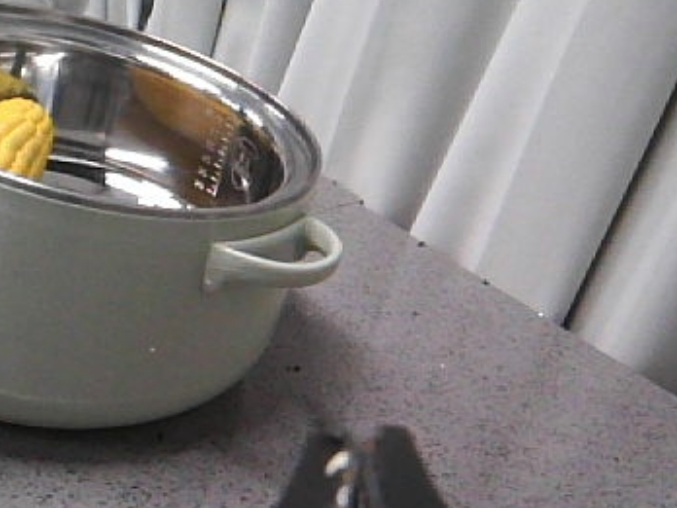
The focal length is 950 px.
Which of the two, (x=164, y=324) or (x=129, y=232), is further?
(x=164, y=324)

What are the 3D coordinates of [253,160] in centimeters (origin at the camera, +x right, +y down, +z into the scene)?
(-4.9, -5.4, 54.6)

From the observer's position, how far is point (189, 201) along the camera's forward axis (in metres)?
0.588

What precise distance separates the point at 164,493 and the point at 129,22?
62.5cm

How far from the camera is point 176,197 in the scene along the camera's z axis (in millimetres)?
590

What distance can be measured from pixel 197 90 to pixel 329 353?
183 mm

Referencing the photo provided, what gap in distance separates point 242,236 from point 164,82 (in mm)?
193

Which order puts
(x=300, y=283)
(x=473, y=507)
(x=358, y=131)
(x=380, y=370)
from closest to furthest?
(x=300, y=283), (x=473, y=507), (x=380, y=370), (x=358, y=131)

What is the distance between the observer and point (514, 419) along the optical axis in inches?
23.97

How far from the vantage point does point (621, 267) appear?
73.0cm

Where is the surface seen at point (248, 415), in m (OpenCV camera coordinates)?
(-0.049, 0.088, 0.523)

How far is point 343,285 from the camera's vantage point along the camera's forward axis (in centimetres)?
68.8

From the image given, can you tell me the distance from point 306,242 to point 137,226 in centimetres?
10.1

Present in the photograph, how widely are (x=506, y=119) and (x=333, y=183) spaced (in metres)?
0.176

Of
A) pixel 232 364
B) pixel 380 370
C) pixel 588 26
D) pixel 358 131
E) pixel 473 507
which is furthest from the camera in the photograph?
pixel 358 131

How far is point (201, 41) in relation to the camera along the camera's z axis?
3.016 feet

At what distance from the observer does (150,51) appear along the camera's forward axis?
1.912 feet

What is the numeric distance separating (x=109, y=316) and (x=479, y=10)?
0.464 m

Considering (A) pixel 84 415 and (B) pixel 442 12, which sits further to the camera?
(B) pixel 442 12

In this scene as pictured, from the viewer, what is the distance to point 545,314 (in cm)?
75.7

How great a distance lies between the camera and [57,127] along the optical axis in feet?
1.907

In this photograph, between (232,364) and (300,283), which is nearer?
(300,283)

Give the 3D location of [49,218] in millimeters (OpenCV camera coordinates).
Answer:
(-116, -14, 386)
